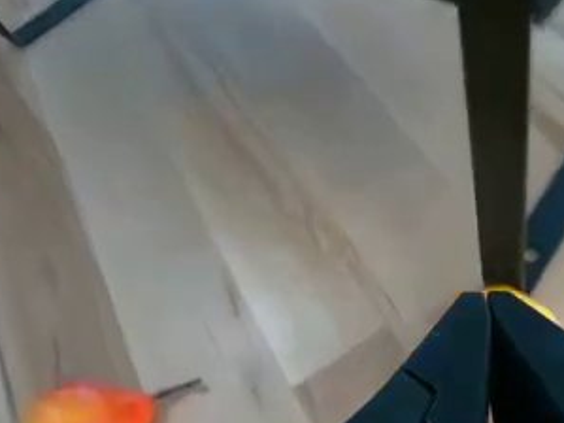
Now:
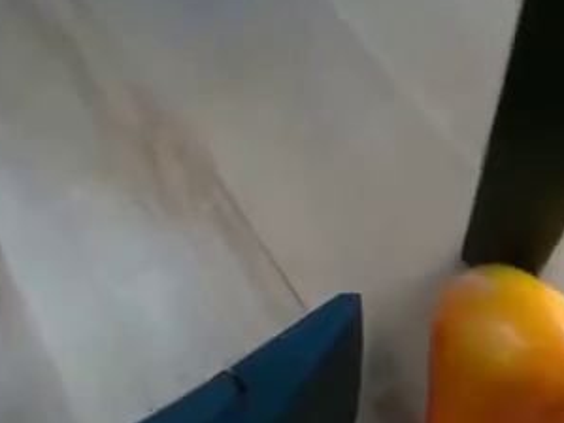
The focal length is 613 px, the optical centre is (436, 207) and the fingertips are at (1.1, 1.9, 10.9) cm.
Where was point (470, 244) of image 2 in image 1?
[485, 274]
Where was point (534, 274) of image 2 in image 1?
[520, 291]
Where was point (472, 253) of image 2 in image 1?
[488, 280]
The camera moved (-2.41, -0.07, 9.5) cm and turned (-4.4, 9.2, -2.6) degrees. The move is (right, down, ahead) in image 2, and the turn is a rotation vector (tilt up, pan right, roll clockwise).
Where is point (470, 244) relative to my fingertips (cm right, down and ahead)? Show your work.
Match in image 1: (485, 274)
Lens distortion: small
Without the rotation = (485, 274) rotated by (4.4, -9.2, 2.6) degrees = (384, 227)
Shift in x = 384 - 470 = -86 px
Pixels from centre = 384 - 436 = -52 px
Depth = (focal length * move right - pixels from centre * move ahead) / shift = (613 * (-2.41) - (-52) * 9.5) / (-86) = (-1477.33 - (-494)) / (-86) = -983.33 / (-86) = 11.4 cm
Right of the camera = (x - centre x) * depth / focal length = (470 - 436) * 11.4 / 613 = 0.6 cm
Down from the camera = (y - centre y) * depth / focal length = (244 - 207) * 11.4 / 613 = 0.7 cm
From the fingertips = (right, down, depth) - fingertips = (0.6, 0.7, 11.4) - (1.1, 1.9, 10.9) = (-0.5, -1.2, 0.5) cm
Would the fingertips close on that exact spot? maybe
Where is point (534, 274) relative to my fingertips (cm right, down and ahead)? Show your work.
Match in image 1: (520, 291)
Lens distortion: small
Without the rotation = (520, 291) rotated by (4.4, -9.2, 2.6) degrees = (418, 244)
Shift in x = 418 - 534 = -116 px
Pixels from centre = 418 - 436 = -18 px
Depth = (focal length * move right - pixels from centre * move ahead) / shift = (613 * (-2.41) - (-18) * 9.5) / (-116) = (-1477.33 - (-171)) / (-116) = -1306.33 / (-116) = 11.3 cm
Right of the camera = (x - centre x) * depth / focal length = (534 - 436) * 11.3 / 613 = 1.8 cm
Down from the camera = (y - centre y) * depth / focal length = (274 - 207) * 11.3 / 613 = 1.2 cm
From the fingertips = (right, down, depth) - fingertips = (1.8, 1.2, 11.3) - (1.1, 1.9, 10.9) = (0.7, -0.7, 0.4) cm
Would the fingertips close on that exact spot? maybe
